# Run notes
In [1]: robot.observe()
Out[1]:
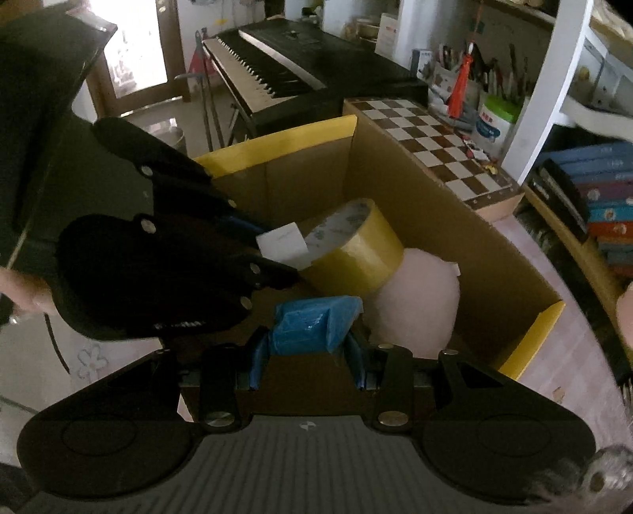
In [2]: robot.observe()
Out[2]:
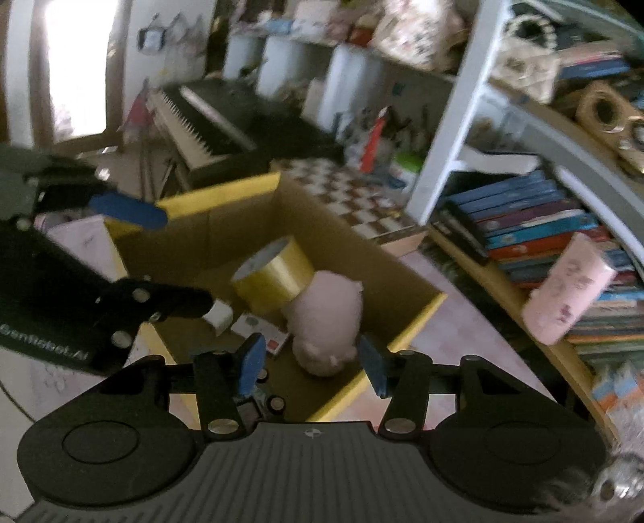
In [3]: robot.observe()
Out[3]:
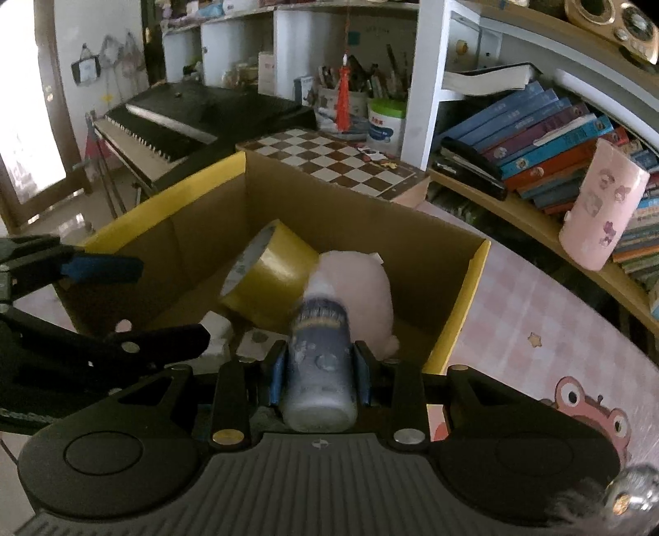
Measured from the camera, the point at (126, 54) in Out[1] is 1604 mm away.
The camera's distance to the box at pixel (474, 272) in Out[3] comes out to 173 mm.
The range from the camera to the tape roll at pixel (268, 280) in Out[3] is 214 mm.
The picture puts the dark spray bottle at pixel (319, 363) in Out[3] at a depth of 112 mm.
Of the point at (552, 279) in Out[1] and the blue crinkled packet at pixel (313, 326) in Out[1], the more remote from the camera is the point at (552, 279) in Out[1].
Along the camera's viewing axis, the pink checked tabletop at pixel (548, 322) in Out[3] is 282 mm out.
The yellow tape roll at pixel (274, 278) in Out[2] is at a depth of 275 mm.
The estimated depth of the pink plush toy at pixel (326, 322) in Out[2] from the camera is 269 mm.
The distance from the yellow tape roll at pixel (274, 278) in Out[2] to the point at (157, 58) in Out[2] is 2442 mm.
